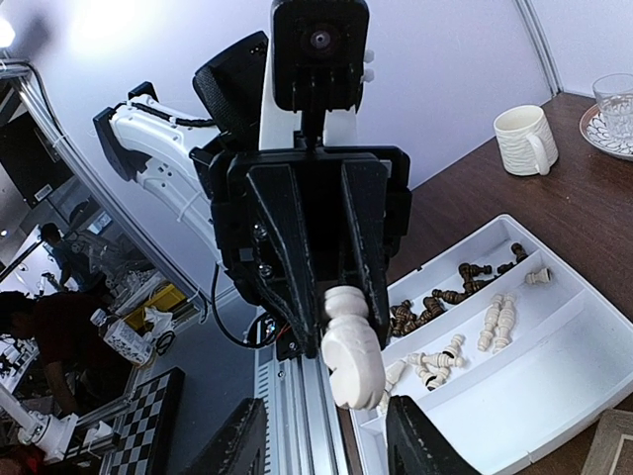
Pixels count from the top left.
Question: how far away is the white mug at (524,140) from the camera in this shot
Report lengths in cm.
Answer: approx. 43 centimeters

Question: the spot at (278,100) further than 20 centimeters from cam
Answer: no

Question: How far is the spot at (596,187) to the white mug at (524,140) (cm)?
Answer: approx. 13 centimeters

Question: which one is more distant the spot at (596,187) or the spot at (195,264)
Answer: the spot at (195,264)

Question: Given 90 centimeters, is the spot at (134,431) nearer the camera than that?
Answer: yes

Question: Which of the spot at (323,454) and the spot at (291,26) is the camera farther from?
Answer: the spot at (323,454)

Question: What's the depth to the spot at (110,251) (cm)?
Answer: approx. 88 centimeters

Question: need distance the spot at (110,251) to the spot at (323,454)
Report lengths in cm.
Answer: approx. 88 centimeters

